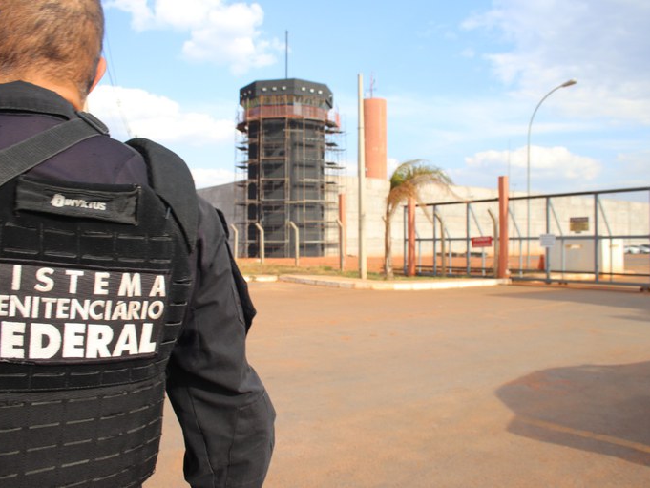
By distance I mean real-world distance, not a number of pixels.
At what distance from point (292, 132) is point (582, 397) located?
34.5m

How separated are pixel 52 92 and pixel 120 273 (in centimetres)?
39

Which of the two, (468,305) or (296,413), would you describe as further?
(468,305)

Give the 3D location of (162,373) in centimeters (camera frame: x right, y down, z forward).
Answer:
(-33, 26, 118)

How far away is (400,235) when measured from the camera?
3996cm

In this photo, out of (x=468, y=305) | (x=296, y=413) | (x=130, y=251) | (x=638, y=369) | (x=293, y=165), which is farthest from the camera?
(x=293, y=165)

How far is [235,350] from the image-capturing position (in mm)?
1214

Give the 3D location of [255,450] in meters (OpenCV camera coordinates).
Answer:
(-0.15, 0.45, 1.25)

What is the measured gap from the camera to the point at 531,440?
3628 millimetres

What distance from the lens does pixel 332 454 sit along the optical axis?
3.41 metres

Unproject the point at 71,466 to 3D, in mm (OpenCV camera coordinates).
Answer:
(-448, 393, 1024)

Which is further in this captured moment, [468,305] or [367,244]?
[367,244]

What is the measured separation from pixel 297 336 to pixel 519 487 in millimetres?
4613

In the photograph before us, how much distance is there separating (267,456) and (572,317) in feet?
30.1

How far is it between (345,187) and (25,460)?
39.4m

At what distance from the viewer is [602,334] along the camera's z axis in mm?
7646

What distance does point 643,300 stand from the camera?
12.5 meters

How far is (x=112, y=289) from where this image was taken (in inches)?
42.7

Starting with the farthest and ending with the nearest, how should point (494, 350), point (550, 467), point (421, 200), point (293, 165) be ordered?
point (293, 165) → point (421, 200) → point (494, 350) → point (550, 467)

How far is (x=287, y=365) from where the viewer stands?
18.7ft

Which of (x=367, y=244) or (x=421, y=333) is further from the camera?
(x=367, y=244)

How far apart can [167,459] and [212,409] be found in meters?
2.36

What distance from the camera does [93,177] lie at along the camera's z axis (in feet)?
3.51
